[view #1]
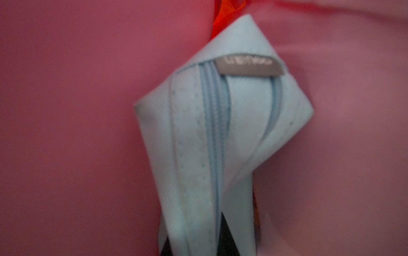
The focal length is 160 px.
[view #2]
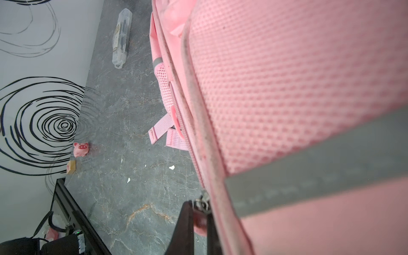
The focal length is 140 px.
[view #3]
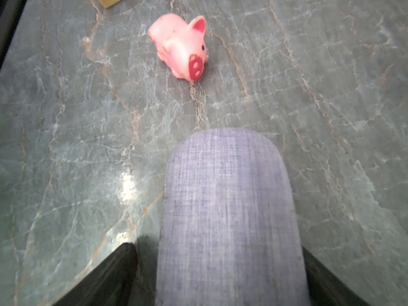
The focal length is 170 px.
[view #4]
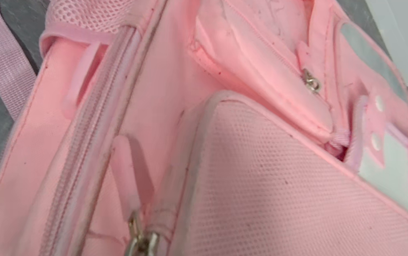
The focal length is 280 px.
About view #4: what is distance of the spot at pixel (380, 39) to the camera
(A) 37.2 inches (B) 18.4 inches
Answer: B
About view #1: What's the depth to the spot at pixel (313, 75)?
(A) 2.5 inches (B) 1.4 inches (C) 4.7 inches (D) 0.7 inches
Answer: A
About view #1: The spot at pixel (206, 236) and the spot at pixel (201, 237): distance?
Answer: 0.1 inches
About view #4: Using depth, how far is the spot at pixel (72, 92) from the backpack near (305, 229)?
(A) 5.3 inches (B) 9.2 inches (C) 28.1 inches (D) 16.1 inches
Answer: A
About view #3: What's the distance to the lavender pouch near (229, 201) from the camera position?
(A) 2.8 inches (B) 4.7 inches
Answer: A
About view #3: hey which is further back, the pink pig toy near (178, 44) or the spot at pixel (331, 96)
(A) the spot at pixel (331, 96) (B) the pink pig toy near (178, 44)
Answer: A
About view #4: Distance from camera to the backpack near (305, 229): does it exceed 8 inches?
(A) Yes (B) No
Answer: B
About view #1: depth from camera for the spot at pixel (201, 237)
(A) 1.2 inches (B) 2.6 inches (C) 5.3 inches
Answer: B
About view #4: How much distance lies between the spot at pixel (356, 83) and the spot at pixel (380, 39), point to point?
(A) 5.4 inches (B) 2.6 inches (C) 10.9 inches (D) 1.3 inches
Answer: C
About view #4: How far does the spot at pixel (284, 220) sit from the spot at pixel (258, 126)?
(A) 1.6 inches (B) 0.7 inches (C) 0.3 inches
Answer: A
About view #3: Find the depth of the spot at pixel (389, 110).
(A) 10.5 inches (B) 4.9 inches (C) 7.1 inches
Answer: B
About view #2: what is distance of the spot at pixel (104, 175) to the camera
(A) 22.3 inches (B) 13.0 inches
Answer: B
